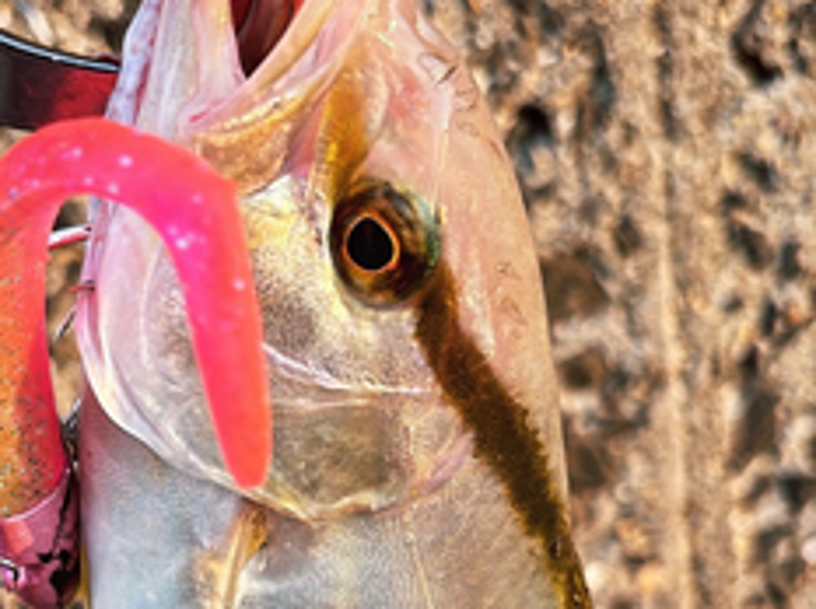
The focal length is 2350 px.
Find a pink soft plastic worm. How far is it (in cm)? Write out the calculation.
Location: (22, 351)
Endpoints: (8, 582), (145, 138)
Size in the image = sqrt((145 - 8)**2 + (582 - 138)**2) = 465 px
Physical size ~ 7.5 cm
Depth = focal length * physical size / size in the image = 2350 * 7.5 / 465 = 37.9 cm
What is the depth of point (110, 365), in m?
0.398
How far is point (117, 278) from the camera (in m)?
0.394
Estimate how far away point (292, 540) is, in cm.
41.6
